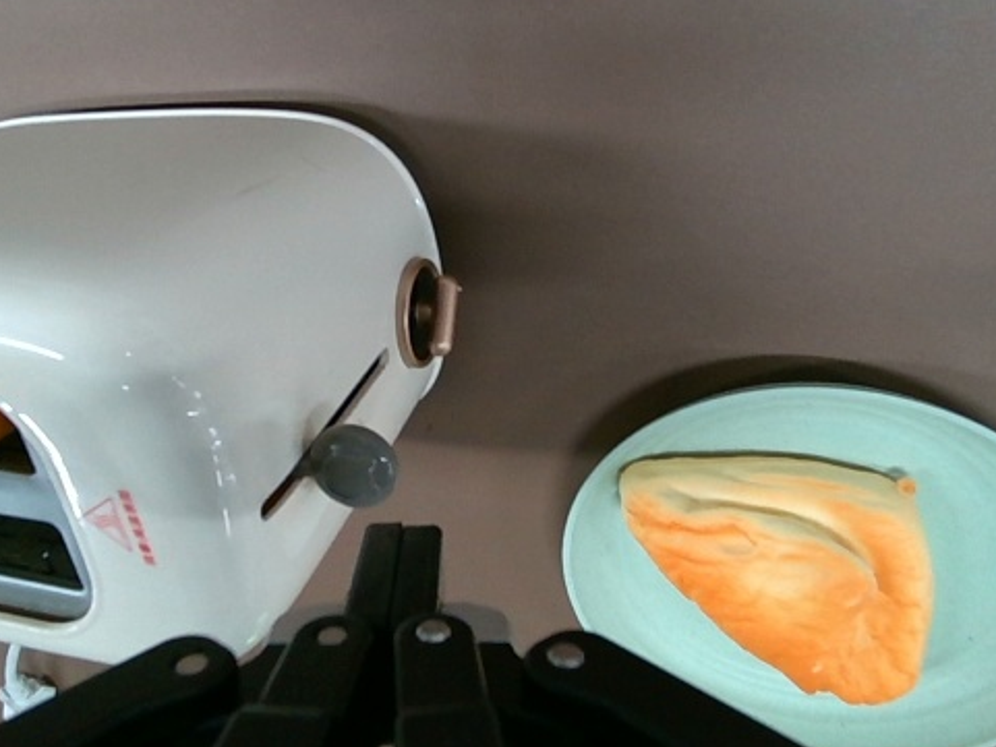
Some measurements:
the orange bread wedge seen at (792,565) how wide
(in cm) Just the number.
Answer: 7.8
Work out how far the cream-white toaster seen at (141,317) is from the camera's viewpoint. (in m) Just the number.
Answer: 0.185
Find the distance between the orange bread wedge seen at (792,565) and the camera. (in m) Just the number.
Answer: 0.287
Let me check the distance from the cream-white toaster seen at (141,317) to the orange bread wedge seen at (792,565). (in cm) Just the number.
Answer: 23.9
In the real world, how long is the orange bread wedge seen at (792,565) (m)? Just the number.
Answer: 0.111
